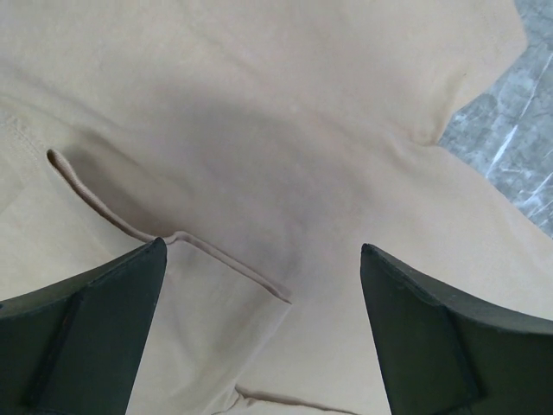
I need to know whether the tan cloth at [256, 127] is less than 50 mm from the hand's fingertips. Nope
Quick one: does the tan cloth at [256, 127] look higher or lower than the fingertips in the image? Higher
